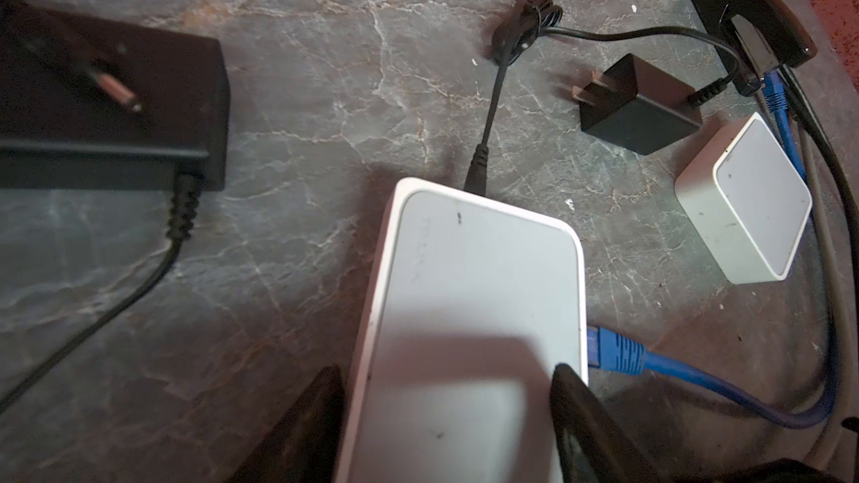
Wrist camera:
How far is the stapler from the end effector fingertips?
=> Roughly 360 mm
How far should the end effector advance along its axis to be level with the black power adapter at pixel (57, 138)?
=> Roughly 7 mm
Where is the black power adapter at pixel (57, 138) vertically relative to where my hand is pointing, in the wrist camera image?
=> Up by 66 mm
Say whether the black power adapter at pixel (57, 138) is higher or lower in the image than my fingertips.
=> Higher
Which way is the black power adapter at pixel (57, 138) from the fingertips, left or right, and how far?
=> Left by 81 mm
